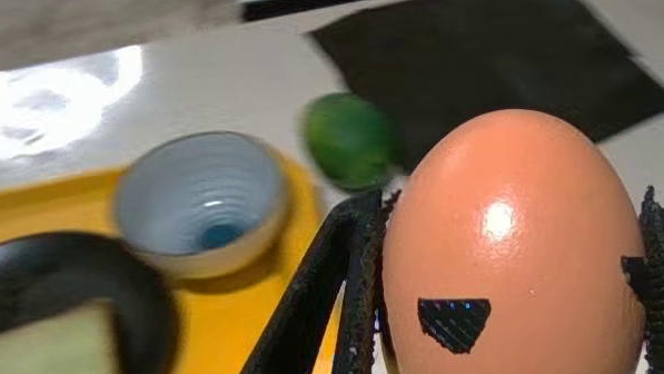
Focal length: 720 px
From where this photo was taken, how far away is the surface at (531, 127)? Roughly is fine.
approximately 0.10 m
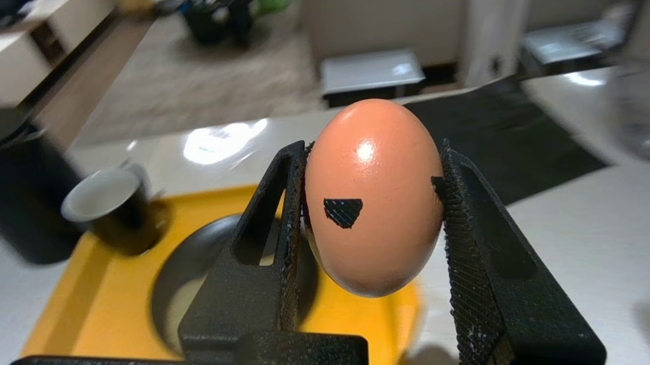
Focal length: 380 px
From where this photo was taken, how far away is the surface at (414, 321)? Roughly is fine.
approximately 0.38 m
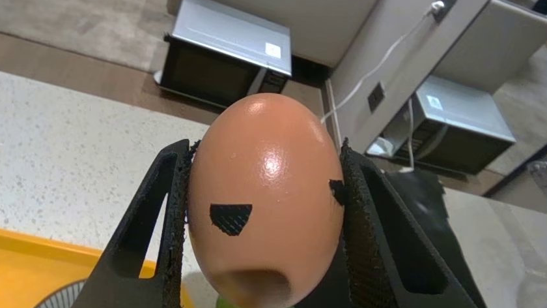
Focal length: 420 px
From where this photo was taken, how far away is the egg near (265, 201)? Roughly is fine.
approximately 0.09 m
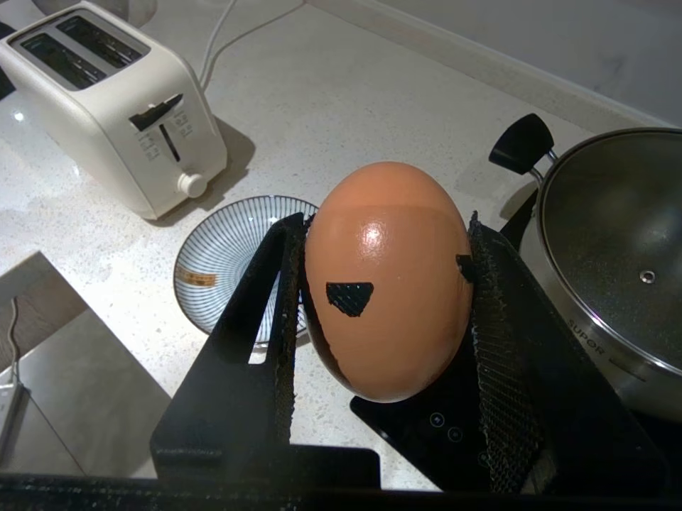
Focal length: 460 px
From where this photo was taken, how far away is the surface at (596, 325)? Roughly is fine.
approximately 0.32 m
